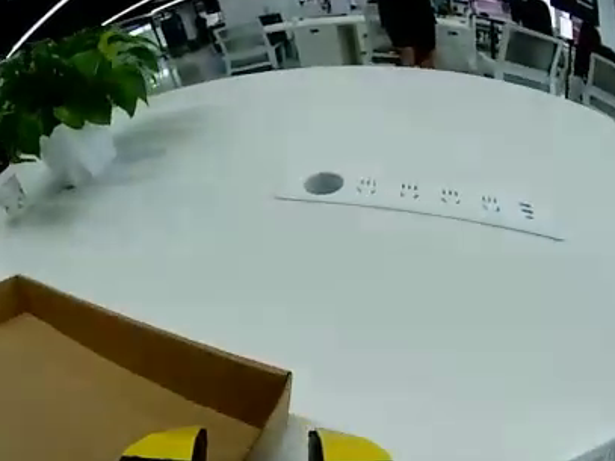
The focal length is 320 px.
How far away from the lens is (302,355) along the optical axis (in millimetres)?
203

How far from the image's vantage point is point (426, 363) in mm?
187

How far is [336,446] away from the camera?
0.08 m

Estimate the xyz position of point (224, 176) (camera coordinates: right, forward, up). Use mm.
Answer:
(-106, 405, 73)

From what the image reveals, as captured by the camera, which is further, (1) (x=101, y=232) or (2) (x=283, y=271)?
(1) (x=101, y=232)

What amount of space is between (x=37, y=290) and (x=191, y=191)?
235 millimetres

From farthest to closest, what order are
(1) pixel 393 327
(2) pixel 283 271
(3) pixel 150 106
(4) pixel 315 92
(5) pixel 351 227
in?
(3) pixel 150 106, (4) pixel 315 92, (5) pixel 351 227, (2) pixel 283 271, (1) pixel 393 327

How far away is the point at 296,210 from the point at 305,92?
422mm

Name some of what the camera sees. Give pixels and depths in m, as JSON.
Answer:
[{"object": "raised lid", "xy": [58, 407], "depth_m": 0.127}, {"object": "socket strip", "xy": [420, 195], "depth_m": 0.321}]

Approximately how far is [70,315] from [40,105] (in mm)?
390

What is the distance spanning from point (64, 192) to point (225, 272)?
0.49 m

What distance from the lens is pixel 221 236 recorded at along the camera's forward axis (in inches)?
12.19

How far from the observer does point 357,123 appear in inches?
18.94

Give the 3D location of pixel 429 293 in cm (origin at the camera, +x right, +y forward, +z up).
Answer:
(9.5, 22.9, -4.5)

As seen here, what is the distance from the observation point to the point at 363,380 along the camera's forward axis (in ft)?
0.61

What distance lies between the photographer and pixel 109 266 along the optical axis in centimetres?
30.2

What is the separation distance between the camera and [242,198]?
35.7 cm

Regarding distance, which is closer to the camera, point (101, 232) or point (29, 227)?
point (101, 232)
